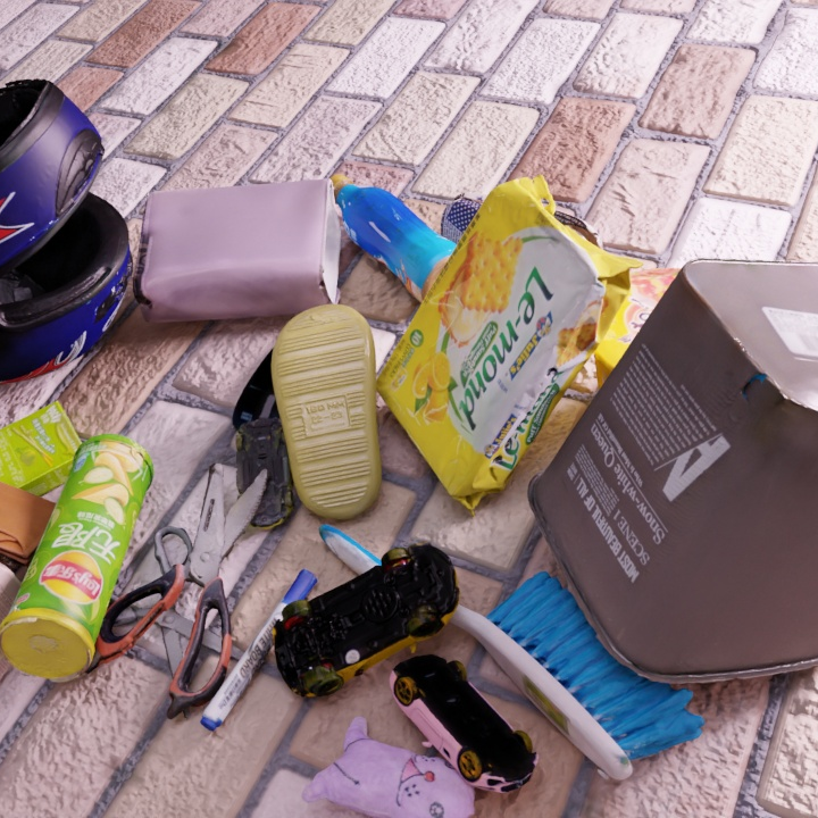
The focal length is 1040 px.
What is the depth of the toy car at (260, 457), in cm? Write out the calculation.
Endpoints: (256, 418), (270, 528)
True size ≈ 9.6 cm
Size in pixels = √((270 - 256)² + (528 - 418)²) = 111 px
Depth = focal length × true size / size in pixels = 1040 × 9.6 / 111 = 89.9 cm
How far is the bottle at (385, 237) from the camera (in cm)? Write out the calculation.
Endpoints: (330, 180), (442, 269)
True size ≈ 14.7 cm
Size in pixels = √((442 - 330)² + (269 - 180)²) = 143 px
Depth = focal length × true size / size in pixels = 1040 × 14.7 / 143 = 106.9 cm
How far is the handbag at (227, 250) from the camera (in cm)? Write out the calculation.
Endpoints: (139, 255), (341, 241)
True size ≈ 20.7 cm
Size in pixels = √((341 - 139)² + (255 - 241)²) = 202 px
Depth = focal length × true size / size in pixels = 1040 × 20.7 / 202 = 106.6 cm
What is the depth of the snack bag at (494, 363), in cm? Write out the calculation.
Endpoints: (572, 229), (425, 460)
True size ≈ 22.4 cm
Size in pixels = √((572 - 425)² + (460 - 229)²) = 274 px
Depth = focal length × true size / size in pixels = 1040 × 22.4 / 274 = 85.0 cm
